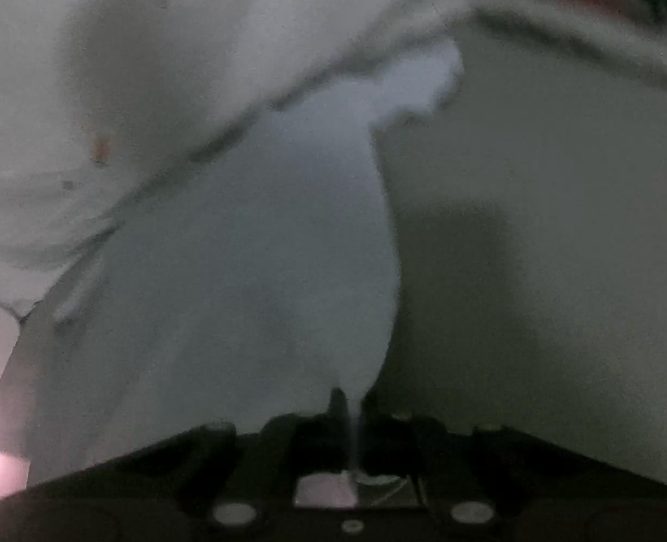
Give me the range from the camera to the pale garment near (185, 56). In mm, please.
556 mm.
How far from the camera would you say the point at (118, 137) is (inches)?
25.1 in.
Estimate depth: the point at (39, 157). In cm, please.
64.9 cm.
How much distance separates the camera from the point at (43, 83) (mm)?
552 mm.
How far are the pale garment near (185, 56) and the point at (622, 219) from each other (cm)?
62.9 cm.
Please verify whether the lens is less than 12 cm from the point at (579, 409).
Nope.
